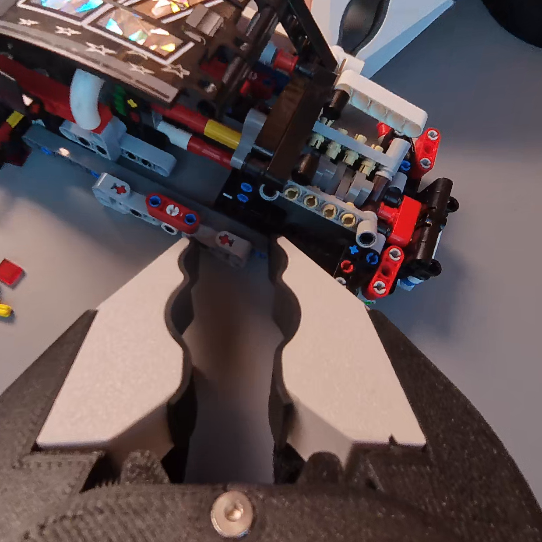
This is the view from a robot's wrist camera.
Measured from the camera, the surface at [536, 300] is 191 millimetres away.
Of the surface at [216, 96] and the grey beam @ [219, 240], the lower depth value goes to the surface at [216, 96].
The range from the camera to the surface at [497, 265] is 192 millimetres.
